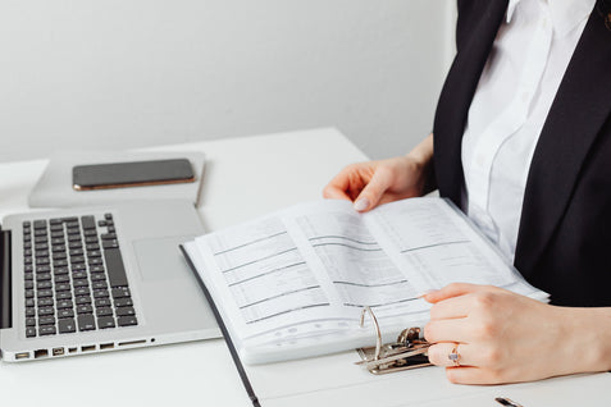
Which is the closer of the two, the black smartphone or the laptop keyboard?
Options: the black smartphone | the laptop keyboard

the laptop keyboard

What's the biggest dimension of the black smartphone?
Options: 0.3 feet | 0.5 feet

0.5 feet

